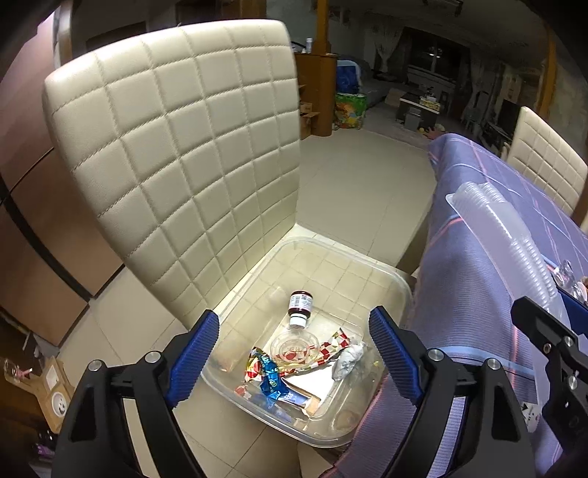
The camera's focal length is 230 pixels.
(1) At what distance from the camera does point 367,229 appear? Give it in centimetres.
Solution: Roughly 128.1 centimetres.
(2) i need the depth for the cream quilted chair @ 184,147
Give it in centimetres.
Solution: About 24.2 centimetres.
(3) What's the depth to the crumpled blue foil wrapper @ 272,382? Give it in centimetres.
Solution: I'd estimate 31.9 centimetres.
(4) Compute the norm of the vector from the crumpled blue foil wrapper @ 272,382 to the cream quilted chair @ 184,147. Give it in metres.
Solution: About 0.369 metres apart.
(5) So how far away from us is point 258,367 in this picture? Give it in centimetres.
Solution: I'd estimate 34.5 centimetres.
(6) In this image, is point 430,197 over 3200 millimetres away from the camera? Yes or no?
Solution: no
